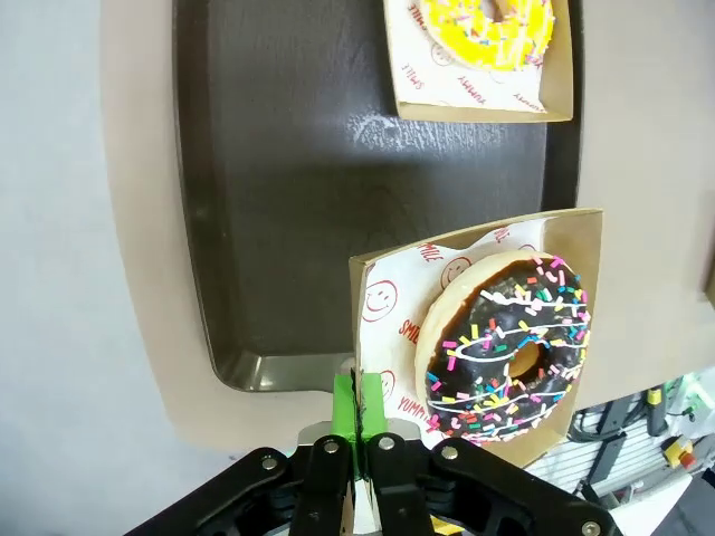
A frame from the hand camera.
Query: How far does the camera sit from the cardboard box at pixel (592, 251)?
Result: 17.4 centimeters
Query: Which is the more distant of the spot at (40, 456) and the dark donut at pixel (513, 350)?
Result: The spot at (40, 456)
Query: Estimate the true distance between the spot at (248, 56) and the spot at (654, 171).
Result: 36.8 centimeters
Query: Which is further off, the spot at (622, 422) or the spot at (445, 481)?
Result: The spot at (622, 422)
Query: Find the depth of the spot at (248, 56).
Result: 23.9 centimeters
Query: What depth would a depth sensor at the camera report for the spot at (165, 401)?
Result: 34.1 centimeters
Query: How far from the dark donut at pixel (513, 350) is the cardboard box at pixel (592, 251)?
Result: 6.8 centimeters
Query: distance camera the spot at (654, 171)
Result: 30.5 centimeters
